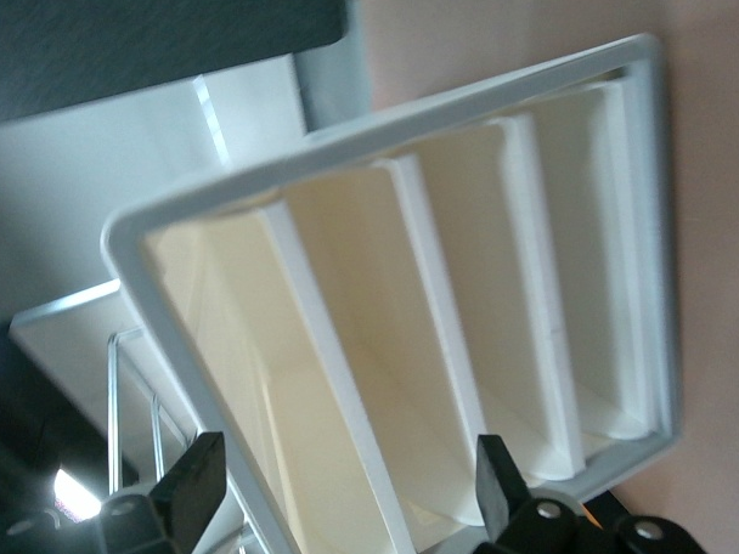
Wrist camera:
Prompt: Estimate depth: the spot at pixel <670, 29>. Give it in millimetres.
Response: About 250mm

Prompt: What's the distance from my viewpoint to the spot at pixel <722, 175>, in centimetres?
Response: About 24.9cm

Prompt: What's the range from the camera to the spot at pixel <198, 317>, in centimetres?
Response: About 25.8cm

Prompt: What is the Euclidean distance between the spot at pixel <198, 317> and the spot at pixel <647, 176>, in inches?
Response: About 10.6in

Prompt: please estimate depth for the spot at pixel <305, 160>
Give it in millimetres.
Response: About 207mm

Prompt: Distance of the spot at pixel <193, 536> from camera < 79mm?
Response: No

